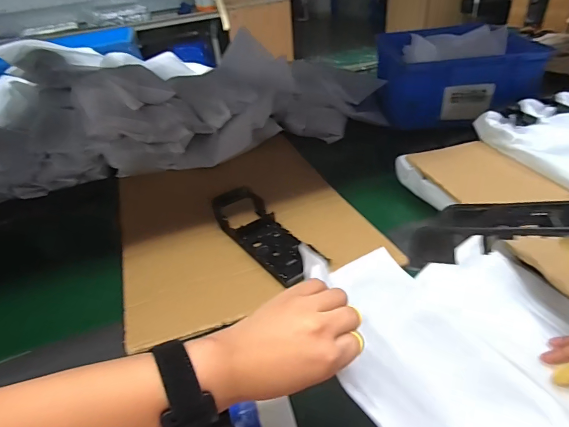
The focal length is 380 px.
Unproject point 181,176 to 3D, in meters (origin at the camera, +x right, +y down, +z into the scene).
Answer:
(-0.207, -0.072, 0.751)

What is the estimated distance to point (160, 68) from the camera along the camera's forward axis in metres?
1.043

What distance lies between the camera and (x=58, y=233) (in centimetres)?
78.6

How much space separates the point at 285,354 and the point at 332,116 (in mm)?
739

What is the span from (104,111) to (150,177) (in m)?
0.140

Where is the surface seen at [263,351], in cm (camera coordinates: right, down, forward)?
(-1.5, 9.8, 25.9)

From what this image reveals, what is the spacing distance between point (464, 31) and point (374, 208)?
0.653 metres

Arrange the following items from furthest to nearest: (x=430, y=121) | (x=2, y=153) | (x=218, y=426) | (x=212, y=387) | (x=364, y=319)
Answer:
(x=430, y=121)
(x=2, y=153)
(x=364, y=319)
(x=218, y=426)
(x=212, y=387)

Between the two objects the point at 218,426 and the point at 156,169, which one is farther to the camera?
the point at 156,169

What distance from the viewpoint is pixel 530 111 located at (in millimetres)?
684

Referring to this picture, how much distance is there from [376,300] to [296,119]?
1.851 ft

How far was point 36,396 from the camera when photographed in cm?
21.6

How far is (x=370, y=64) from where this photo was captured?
1.334 metres

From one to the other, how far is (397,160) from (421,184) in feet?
0.220

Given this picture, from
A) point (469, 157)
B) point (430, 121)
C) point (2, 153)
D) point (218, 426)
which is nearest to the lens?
point (218, 426)

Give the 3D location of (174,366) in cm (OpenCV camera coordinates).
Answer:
(-7.3, 10.2, 24.2)

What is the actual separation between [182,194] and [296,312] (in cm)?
48.0

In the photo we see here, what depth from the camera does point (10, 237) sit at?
71.7cm

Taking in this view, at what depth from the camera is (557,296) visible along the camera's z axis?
42.6 centimetres

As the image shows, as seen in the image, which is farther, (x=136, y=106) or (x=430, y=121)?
(x=430, y=121)

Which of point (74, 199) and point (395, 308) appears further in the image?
point (74, 199)

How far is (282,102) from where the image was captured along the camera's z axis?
0.894 meters

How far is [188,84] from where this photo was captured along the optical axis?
2.691 feet
